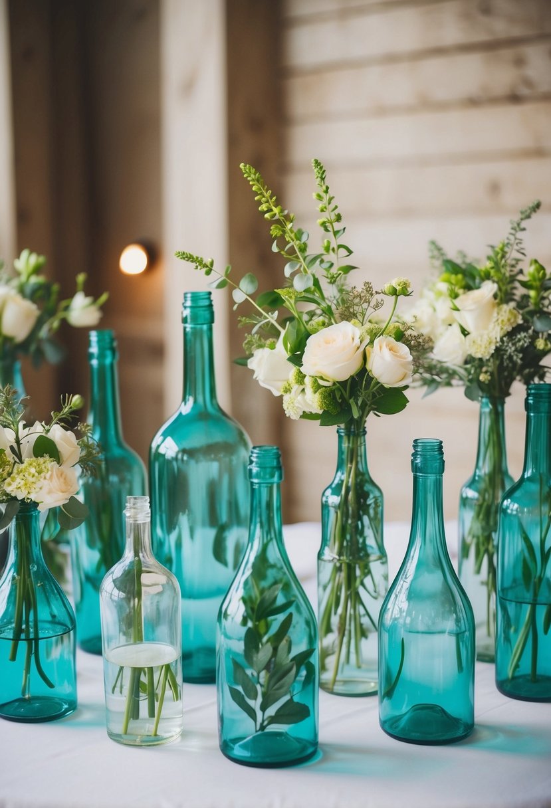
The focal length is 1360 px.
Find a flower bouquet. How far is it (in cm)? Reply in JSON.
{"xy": [330, 390], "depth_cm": 112.4}
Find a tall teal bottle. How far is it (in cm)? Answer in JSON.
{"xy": [198, 492], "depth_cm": 123.5}
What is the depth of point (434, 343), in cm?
129.3
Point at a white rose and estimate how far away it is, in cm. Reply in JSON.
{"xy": [333, 352], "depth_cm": 108.7}
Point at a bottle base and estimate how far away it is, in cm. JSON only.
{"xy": [268, 750], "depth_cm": 105.1}
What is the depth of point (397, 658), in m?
1.10
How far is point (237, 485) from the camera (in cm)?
125.0
